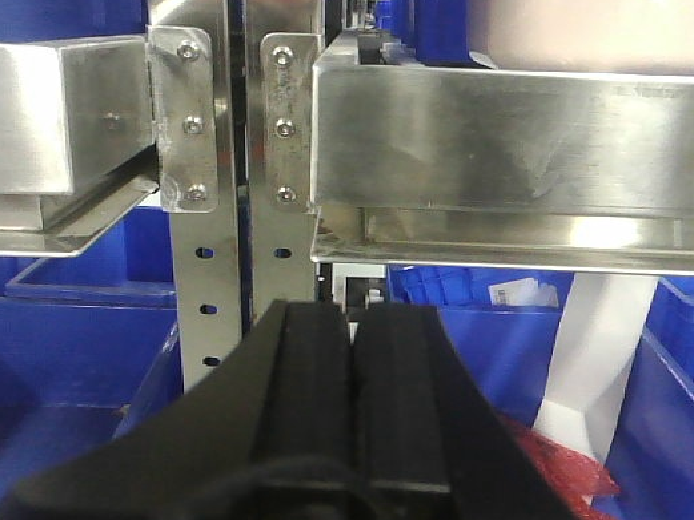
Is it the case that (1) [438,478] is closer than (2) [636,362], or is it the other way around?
(1) [438,478]

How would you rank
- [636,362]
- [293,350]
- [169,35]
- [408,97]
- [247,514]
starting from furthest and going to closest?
[636,362] > [169,35] > [408,97] > [293,350] > [247,514]

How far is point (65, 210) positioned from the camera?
32.9cm

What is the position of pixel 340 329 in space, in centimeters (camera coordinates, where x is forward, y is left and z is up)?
(10.5, 0.1, -1.1)

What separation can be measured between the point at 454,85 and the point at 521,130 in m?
0.035

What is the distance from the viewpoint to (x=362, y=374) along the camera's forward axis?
9.2 centimetres

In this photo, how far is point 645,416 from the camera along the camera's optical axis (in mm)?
903

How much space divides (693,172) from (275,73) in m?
0.238

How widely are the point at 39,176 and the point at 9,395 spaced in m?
0.765

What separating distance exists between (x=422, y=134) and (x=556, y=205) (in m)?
0.067

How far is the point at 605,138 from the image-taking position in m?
0.278

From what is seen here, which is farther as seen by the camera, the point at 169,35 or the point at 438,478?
the point at 169,35

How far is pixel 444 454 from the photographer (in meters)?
0.075

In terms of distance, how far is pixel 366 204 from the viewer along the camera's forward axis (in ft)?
0.933

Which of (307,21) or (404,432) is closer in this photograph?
(404,432)

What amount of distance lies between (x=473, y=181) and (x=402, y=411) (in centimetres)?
21.1

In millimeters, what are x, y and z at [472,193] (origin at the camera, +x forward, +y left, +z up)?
(283, -54, 29)

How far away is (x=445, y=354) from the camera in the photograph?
0.321ft

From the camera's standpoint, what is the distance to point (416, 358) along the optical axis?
3.76 inches

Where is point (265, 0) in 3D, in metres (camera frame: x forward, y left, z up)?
(0.382, 0.049, 0.155)

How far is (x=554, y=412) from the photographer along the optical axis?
3.053ft

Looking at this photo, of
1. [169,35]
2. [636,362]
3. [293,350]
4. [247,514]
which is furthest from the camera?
[636,362]

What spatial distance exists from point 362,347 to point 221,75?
33.4 cm
